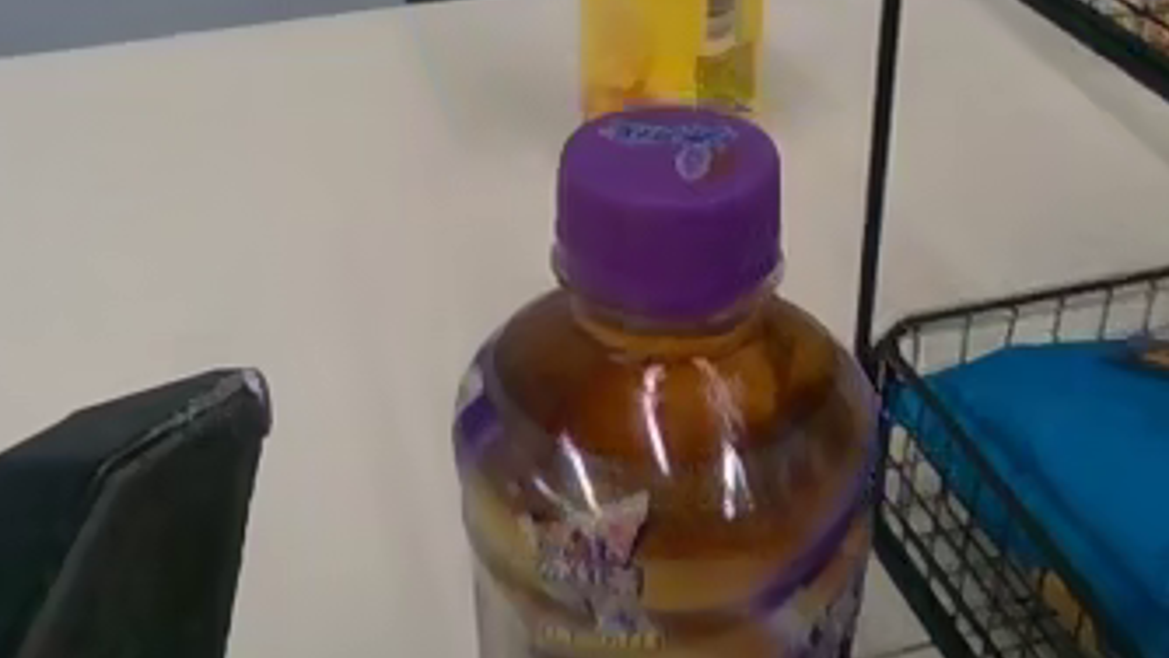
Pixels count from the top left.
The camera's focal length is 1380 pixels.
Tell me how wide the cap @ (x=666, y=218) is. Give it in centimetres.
around 2.8 cm
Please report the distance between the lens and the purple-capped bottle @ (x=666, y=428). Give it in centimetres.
around 18.1 cm
